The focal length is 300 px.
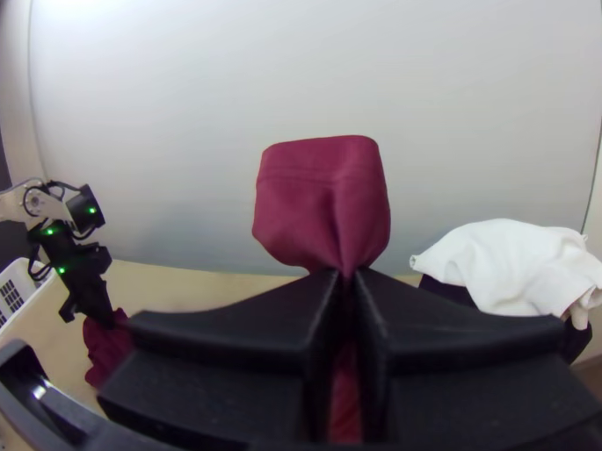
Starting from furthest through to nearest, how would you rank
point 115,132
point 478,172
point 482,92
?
point 115,132
point 478,172
point 482,92

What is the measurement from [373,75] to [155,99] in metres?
0.530

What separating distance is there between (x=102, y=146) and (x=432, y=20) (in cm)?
93.5

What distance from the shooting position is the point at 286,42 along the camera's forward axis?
52.9 cm

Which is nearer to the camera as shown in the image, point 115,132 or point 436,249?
point 436,249

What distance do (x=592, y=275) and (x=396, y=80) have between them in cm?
48.9

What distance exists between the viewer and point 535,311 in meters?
0.253

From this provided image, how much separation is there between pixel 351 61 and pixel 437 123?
0.216m

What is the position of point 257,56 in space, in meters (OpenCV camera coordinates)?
(-0.101, -0.346, 0.554)

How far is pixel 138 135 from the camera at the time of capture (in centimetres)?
70.9

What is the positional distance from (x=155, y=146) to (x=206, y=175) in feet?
0.565

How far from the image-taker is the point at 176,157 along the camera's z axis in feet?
2.336

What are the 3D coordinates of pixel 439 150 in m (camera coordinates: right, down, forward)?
(0.286, -0.154, 0.566)

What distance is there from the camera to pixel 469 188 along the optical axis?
0.587 meters

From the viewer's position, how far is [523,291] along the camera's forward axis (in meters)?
0.281

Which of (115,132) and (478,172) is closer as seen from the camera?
(478,172)

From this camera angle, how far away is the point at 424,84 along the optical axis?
0.510 m

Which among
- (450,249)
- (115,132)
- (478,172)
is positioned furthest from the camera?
(115,132)

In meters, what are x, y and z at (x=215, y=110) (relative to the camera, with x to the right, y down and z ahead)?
(-0.201, -0.254, 0.631)

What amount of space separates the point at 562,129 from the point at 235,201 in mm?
809

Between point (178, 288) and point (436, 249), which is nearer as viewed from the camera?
point (436, 249)

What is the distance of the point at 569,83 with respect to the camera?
1.344 ft

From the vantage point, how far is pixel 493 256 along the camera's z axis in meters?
0.350
